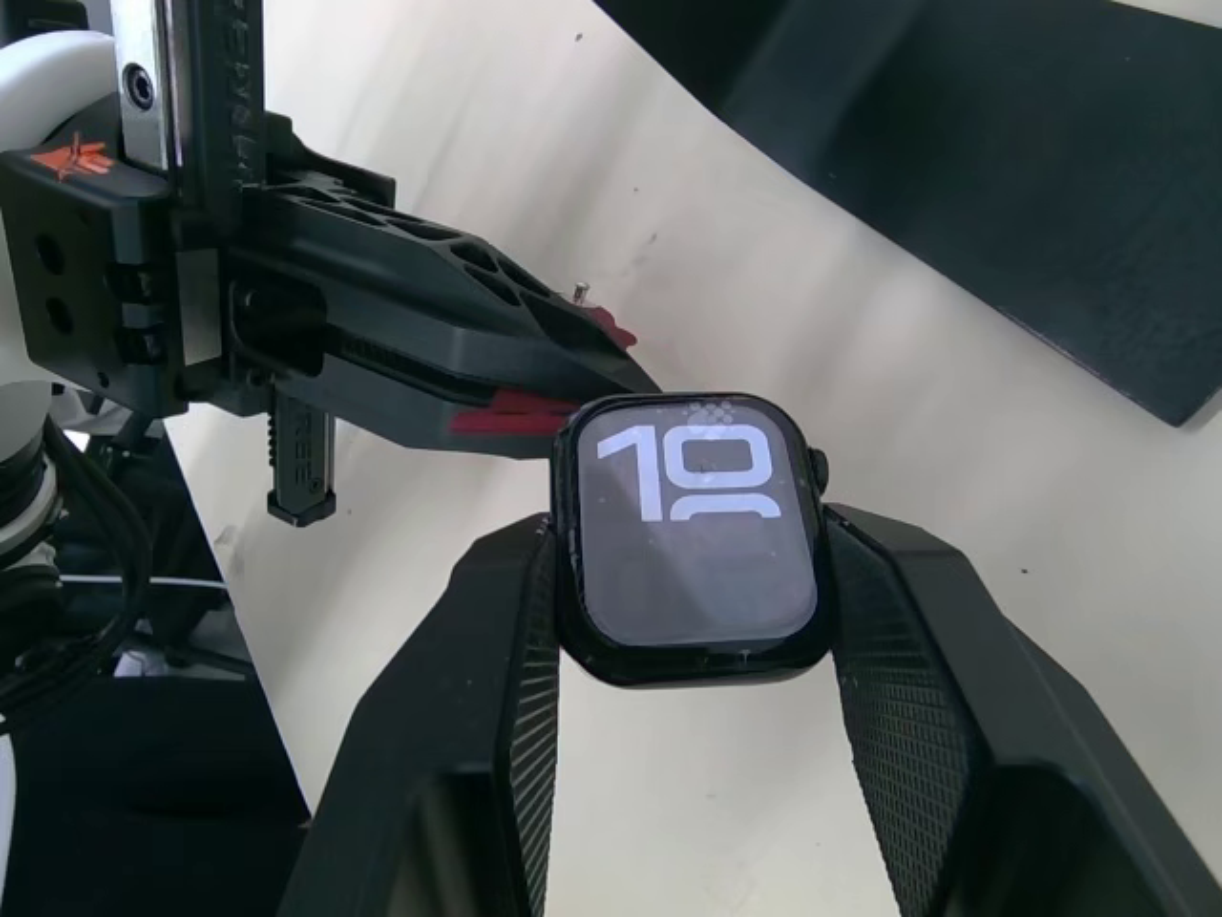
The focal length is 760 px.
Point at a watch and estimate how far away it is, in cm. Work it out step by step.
Location: (694, 539)
Edge pixels: (687, 395), (698, 685)
Size in pixels = sqrt((698 - 687)^2 + (685 - 395)^2) = 290 px
Real size: about 3.6 cm
Distance from the camera = focal length * real size / size in pixels = 760 * 3.6 / 290 = 9.4 cm
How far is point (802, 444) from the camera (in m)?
0.099
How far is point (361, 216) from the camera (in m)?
0.111
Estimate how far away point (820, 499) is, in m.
0.096
